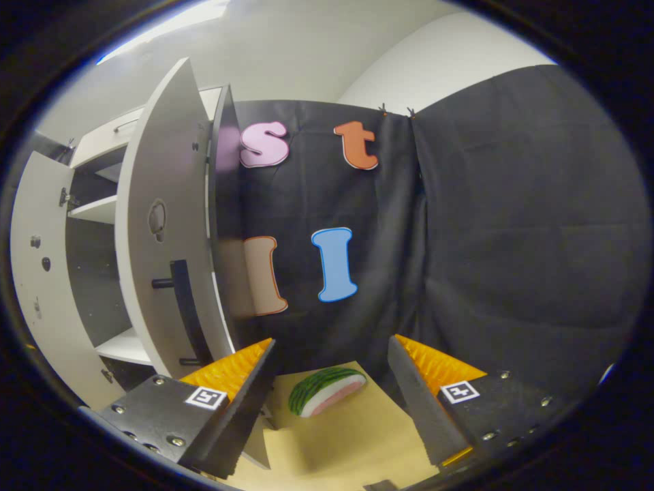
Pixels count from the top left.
(1) distance from camera to the spot at 312,179 in centimeters? Answer in a sentence.
Solution: From the viewpoint of this photo, the spot at 312,179 is 82.0 cm away.
(2) How far off is the spot at 197,158 from whoever took this picture in centimeters? Tell me briefly.
Solution: The spot at 197,158 is at a depth of 32.7 cm.
(3) I want to know how far the spot at 197,158 is from the spot at 290,308. In centimeters, please. Answer in a sentence.
Solution: The spot at 197,158 and the spot at 290,308 sit about 66.5 cm from each other.
(4) How do the spot at 272,404 and the spot at 427,394 compare, which is closer to the camera? Answer in a sentence.
Solution: Of the spot at 272,404 and the spot at 427,394, the camera is closer to the spot at 427,394.
(5) Estimate the distance from the camera to the spot at 242,214. In centimeters, please. Answer in a sentence.
Solution: The distance between the lens and the spot at 242,214 is 73.7 cm.
(6) Can you tell how far the spot at 290,308 is from the camera in centimeters? Tell me briefly.
Solution: The depth of the spot at 290,308 is 79.6 cm.
(7) Is the spot at 379,187 less than 200 cm from the camera? True or false?
Solution: true
